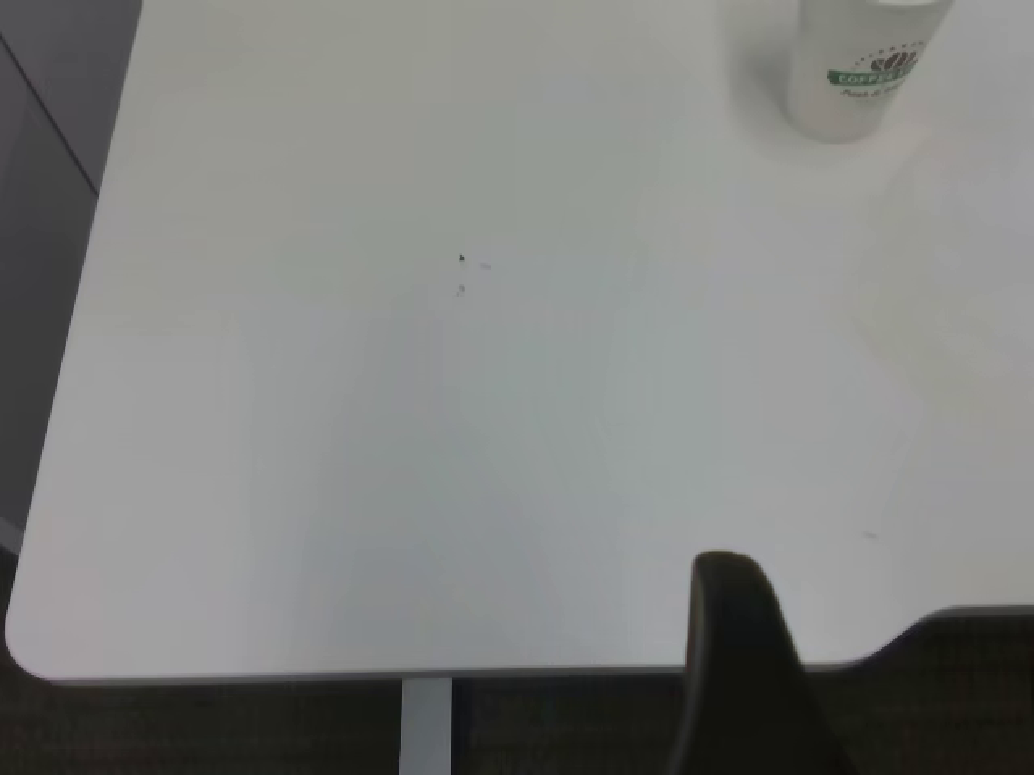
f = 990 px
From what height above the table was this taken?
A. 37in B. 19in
B
